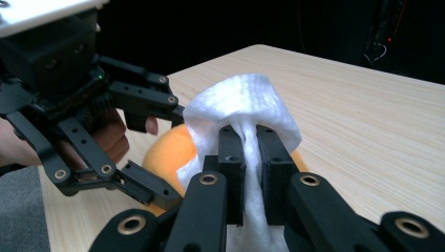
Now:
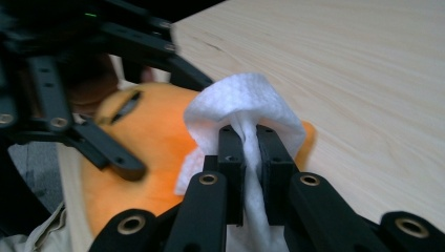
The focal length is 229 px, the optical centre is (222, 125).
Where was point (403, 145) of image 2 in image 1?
[363, 207]
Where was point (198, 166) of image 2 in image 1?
hidden
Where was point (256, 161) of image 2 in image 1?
moved
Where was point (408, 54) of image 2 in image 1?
[363, 123]
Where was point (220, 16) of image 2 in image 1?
[206, 74]
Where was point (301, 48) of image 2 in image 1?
hidden
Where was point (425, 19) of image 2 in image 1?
[373, 94]
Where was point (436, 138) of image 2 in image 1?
[387, 200]
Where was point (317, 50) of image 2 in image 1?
[291, 115]
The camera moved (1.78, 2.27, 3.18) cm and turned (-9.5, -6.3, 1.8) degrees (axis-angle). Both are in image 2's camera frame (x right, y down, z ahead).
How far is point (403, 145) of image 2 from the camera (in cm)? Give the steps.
In image 1: (363, 207)
Lens distortion: small
Corrected for the turn = (363, 207) rotated by (9.5, 6.3, -1.8) degrees = (395, 166)
Shift in y = 166 − 145 = 21 px
Pixels from centre = 166 − 125 = 41 px
Depth = (focal length × move down − pixels from centre × move ahead) ÷ shift = (229 × 2.27 − 41 × 3.18) ÷ 21 = (519.83 − 130.38) ÷ 21 = 389.45 ÷ 21 = 18.5 cm
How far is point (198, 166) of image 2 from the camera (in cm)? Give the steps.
In image 1: hidden, so can't triangulate
Depth ≈ 10.4 cm
